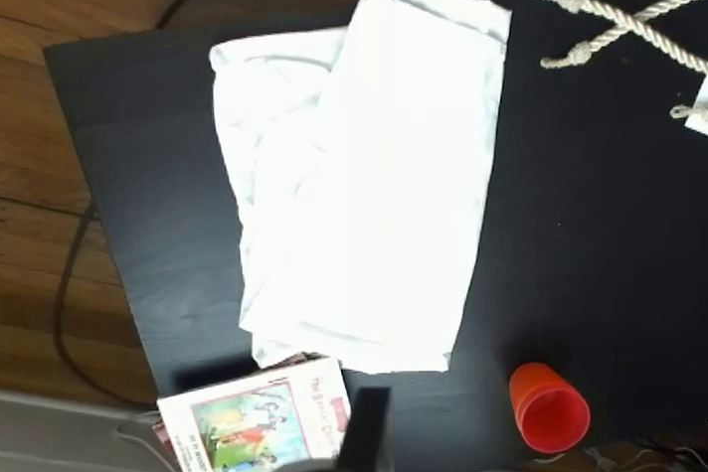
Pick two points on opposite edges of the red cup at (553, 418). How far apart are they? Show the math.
True size: about 11.0 cm
Edges: (510, 375), (578, 443)
Size in pixels = sqrt((578 - 510)^2 + (443 - 375)^2) = 96 px
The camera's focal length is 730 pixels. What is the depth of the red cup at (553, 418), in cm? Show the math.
Distance from the camera = focal length * true size / size in pixels = 730 * 11.0 / 96 = 83.6 cm
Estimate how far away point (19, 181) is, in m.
1.170
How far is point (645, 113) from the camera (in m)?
0.779
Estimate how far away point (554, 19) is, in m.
0.731
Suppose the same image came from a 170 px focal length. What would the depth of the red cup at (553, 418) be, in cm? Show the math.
Distance from the camera = focal length * true size / size in pixels = 170 * 11.0 / 96 = 19.5 cm
